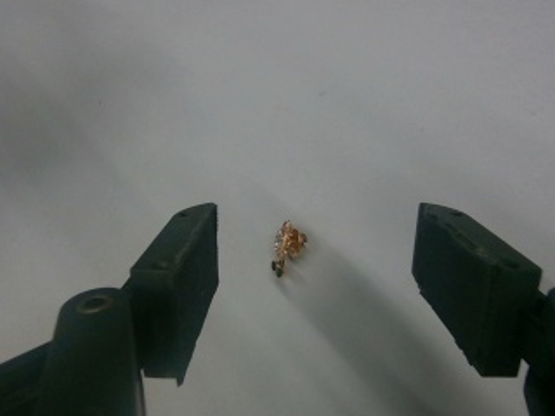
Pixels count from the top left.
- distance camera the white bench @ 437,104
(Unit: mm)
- approx. 151 mm
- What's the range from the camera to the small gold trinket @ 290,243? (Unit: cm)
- approx. 13.9 cm
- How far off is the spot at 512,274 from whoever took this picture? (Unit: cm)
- approx. 6.7 cm
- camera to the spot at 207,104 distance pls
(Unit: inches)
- approx. 7.1 in
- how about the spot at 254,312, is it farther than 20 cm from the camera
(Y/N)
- N
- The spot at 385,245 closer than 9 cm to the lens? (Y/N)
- N
